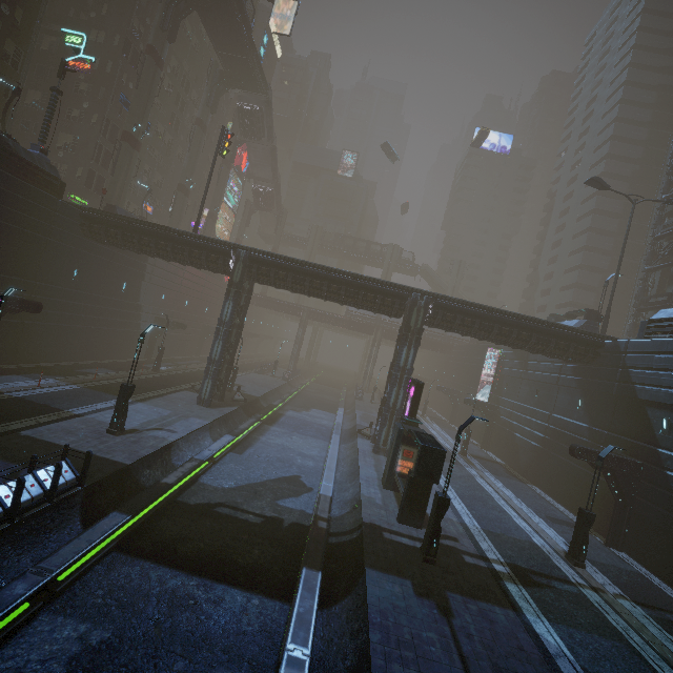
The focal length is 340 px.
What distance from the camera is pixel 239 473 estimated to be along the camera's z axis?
1816 cm

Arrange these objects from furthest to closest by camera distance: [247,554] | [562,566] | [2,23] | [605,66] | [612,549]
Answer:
[605,66]
[2,23]
[612,549]
[562,566]
[247,554]

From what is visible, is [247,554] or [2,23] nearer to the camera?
[247,554]

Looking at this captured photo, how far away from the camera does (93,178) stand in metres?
37.0

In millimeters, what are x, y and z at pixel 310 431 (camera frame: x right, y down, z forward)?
(-2286, 8445, 29859)

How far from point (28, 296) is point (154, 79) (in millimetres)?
26566

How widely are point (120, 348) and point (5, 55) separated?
25918mm

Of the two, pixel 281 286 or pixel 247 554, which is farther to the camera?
pixel 281 286

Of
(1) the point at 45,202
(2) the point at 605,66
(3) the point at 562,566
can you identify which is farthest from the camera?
(2) the point at 605,66

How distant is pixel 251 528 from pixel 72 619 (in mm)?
6296

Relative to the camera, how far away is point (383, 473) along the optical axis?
63.7 ft

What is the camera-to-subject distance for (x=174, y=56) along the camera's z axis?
46250 mm

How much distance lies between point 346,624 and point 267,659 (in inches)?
91.7

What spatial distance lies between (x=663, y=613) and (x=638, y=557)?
5177 mm

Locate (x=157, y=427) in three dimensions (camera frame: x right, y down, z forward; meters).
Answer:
(-9.98, 5.06, 18.73)

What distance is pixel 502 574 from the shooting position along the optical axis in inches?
511

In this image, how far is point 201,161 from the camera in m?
57.2

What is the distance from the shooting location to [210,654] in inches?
323

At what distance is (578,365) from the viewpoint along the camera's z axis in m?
25.7

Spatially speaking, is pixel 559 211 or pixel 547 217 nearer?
pixel 559 211

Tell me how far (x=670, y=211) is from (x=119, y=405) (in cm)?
5385

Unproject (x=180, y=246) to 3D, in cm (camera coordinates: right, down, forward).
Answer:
(-1166, -671, 2512)

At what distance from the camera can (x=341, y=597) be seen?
10703 millimetres
